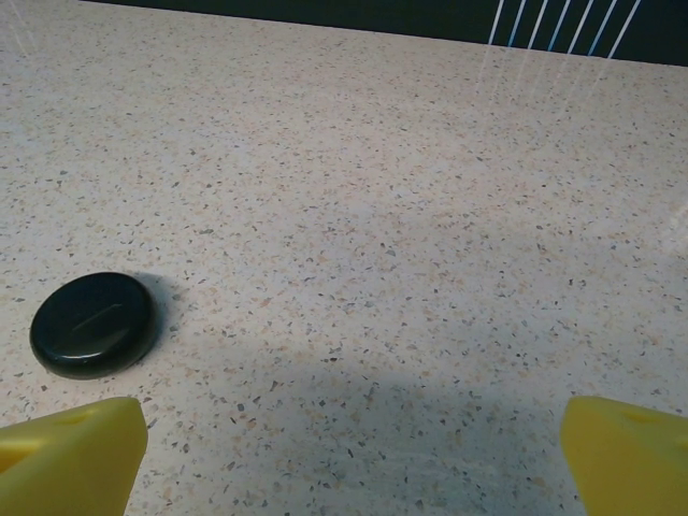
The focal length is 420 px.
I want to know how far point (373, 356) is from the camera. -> 187mm
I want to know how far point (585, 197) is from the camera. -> 260mm
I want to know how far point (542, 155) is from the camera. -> 287mm
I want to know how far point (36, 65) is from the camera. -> 341mm
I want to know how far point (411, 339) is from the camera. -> 193mm
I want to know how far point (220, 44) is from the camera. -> 377mm
